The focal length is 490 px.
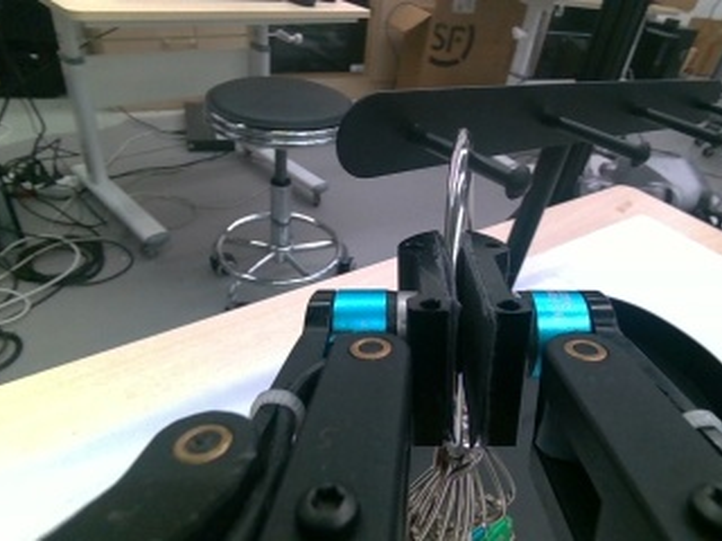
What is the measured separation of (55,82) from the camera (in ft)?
7.127

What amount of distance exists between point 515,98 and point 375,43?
103.82 inches

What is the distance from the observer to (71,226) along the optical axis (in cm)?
148.5

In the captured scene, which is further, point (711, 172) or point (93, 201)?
point (711, 172)

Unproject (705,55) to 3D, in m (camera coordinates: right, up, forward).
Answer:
(2.764, 1.737, 3.668)

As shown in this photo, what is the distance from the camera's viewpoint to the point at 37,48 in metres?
2.076

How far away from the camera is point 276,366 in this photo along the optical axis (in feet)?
1.040

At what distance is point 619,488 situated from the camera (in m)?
0.050

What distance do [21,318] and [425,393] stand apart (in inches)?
53.08

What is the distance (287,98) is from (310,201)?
2.274ft

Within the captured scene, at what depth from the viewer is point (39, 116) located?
6.640ft

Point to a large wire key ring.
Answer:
(454, 188)

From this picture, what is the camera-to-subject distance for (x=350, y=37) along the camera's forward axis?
2.568 metres

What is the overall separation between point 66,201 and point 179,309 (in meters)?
0.644

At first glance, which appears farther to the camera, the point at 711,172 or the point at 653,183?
the point at 711,172

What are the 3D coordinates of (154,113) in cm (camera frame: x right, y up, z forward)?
(-89.5, 68.6, 222.3)

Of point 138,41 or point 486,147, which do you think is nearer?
point 486,147

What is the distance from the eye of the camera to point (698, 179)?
167.3 cm
